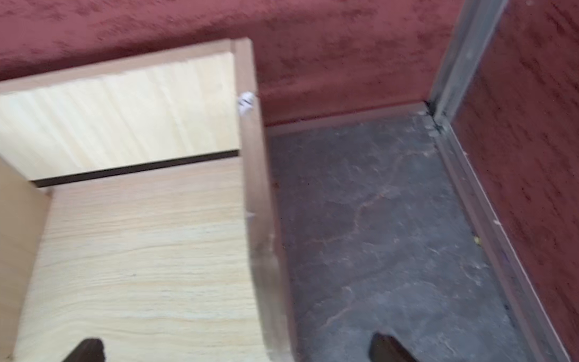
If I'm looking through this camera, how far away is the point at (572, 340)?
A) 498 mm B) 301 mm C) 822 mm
A
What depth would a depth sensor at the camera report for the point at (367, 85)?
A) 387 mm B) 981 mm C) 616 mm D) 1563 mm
C
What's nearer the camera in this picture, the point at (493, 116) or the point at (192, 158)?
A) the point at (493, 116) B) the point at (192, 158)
B
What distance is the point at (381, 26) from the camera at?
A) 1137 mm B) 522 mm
B
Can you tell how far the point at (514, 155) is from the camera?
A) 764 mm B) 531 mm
B
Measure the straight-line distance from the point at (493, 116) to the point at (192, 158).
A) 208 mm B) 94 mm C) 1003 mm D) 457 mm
D
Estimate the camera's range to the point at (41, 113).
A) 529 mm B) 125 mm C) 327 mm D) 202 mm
D
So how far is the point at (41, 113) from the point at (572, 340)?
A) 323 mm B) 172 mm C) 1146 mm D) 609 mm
D
